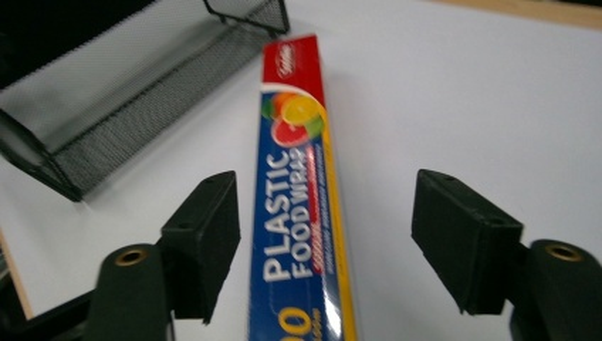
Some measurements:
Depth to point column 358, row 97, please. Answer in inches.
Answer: Depth: 12.2 inches.
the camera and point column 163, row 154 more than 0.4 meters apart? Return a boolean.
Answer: false
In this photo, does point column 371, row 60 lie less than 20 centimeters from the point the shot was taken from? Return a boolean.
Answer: false
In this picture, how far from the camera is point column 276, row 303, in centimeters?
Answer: Its depth is about 15.3 centimeters.
